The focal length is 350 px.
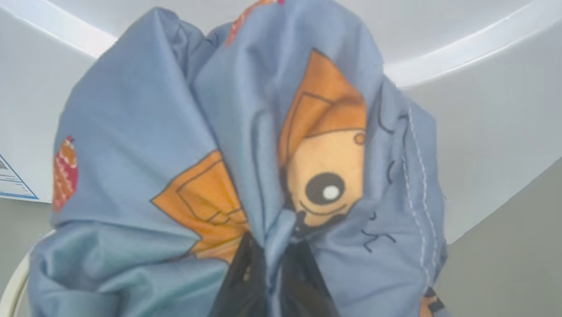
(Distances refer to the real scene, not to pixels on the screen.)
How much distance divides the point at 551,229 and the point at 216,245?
575 millimetres

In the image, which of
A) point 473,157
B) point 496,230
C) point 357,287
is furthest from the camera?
point 496,230

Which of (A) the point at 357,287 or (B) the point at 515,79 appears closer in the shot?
(A) the point at 357,287

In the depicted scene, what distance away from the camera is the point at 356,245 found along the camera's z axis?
0.10 meters

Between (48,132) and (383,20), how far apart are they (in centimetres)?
28.3

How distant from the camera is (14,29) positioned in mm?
221

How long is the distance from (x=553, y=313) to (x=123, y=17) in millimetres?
556

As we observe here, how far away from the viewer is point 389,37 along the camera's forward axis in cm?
23.5

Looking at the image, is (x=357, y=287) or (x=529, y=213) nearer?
(x=357, y=287)

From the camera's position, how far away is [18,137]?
0.30m

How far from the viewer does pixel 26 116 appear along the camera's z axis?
283 millimetres

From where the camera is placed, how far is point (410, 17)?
0.22 m

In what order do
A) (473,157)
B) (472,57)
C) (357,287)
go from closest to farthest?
(357,287), (472,57), (473,157)

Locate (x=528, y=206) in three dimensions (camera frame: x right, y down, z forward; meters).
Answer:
(0.369, 0.072, 0.510)

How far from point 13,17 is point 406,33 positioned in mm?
249

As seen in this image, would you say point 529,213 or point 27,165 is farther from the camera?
point 529,213

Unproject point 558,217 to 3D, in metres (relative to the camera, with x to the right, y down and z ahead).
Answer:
(0.414, 0.088, 0.506)

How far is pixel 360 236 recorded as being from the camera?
99 millimetres

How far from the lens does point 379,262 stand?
97mm

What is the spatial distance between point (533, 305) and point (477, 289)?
0.243 feet

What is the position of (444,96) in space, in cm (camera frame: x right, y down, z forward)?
(11.9, -4.5, 25.4)

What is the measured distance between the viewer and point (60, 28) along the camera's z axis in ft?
0.75
